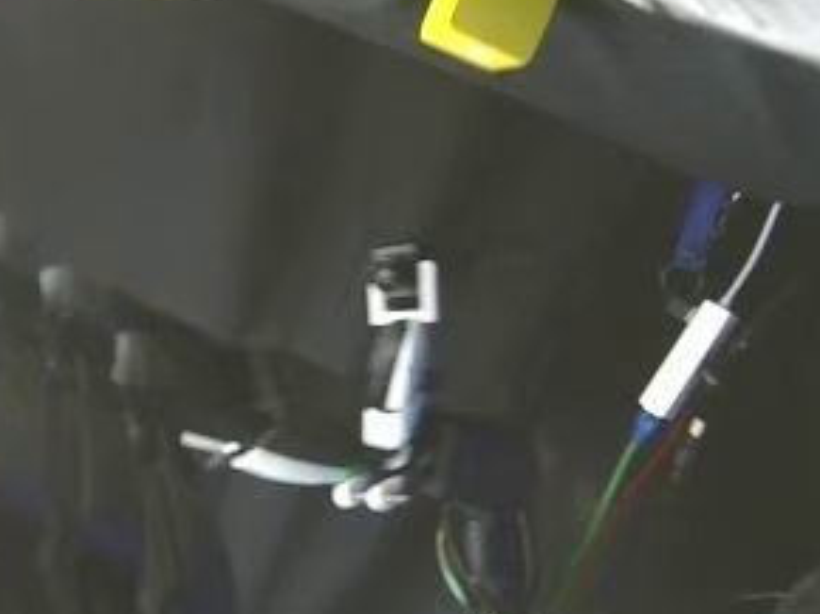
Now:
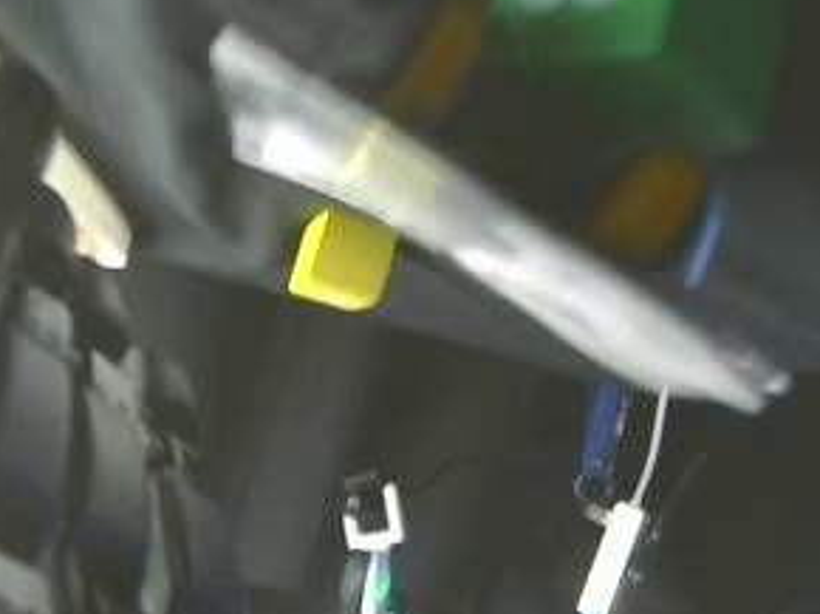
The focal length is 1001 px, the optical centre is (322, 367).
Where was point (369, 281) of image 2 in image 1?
[520, 35]
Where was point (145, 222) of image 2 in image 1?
out of view
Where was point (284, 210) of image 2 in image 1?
out of view
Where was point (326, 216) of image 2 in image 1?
out of view
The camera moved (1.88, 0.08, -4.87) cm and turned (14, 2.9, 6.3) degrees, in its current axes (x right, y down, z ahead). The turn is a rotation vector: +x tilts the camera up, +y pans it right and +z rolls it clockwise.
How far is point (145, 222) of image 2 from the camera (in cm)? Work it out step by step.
Same point in image 1: out of view, so can't triangulate
Depth ≈ 45.7 cm
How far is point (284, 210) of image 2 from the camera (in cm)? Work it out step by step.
Same point in image 1: out of view, so can't triangulate
Depth ≈ 35.2 cm
